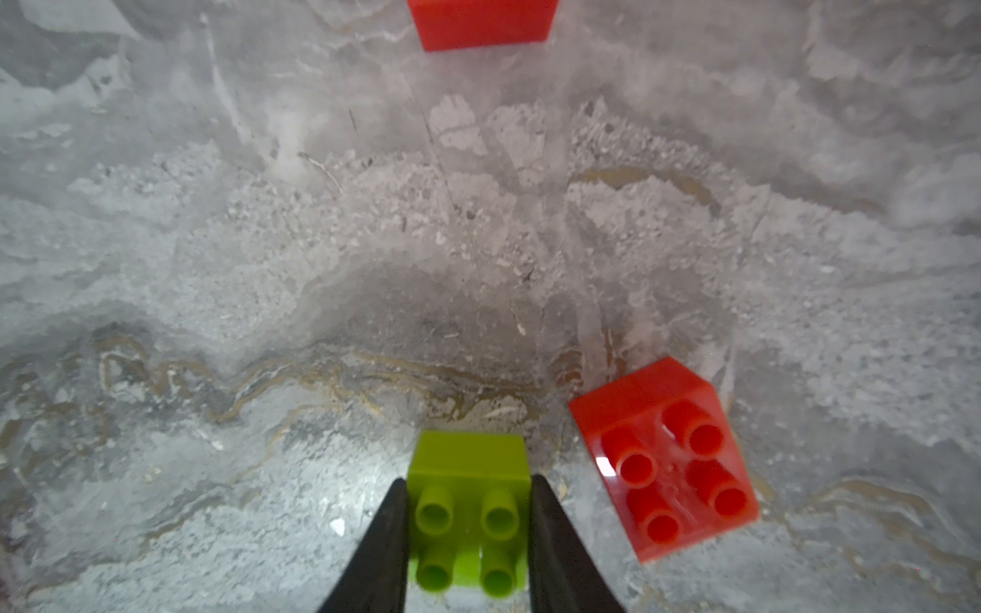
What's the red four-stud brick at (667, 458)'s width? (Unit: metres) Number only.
0.032
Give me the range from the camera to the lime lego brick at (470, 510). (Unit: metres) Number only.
0.084
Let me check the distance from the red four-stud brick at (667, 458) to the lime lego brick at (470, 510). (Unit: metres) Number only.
0.050
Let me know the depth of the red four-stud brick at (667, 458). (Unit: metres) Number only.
0.085
